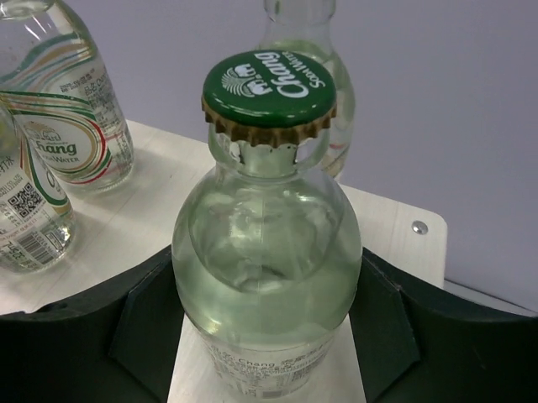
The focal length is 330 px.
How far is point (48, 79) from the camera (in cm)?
18.8
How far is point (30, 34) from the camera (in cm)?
17.8
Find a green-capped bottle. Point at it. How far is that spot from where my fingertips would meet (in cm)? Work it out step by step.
Where the fingertips would meet: pixel (266, 246), depth ≈ 14.9 cm
Green-capped bottle: pixel (267, 249), depth ≈ 9.1 cm
Forward = object depth - fingertip depth = 9.1 - 14.9 = -5.8 cm
Right of the fingertips ≈ 0.0 cm
Down from the fingertips ≈ -0.7 cm
Straight-line distance = √(forward² + right² + down²) = √((-5.8)² + 0.0² + (-0.7)²) = 5.8 cm
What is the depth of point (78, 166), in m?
0.23
